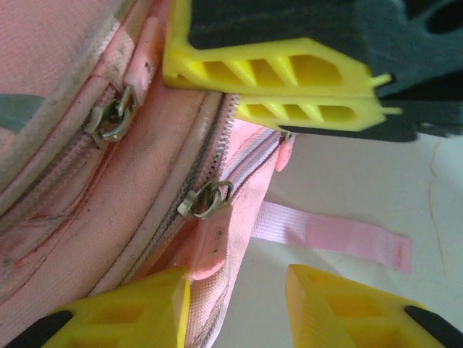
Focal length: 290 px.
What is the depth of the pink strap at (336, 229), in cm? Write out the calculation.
Physical span ≈ 2.5 cm
Edge pixels: (331, 250), (339, 218)
Apparent span = sqrt((339 - 331)^2 + (250 - 218)^2) = 33 px
Depth = focal length * physical span / apparent span = 290 * 2.5 / 33 = 22.0 cm
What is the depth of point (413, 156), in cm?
24.2
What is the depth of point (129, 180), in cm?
7.9
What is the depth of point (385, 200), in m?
0.225
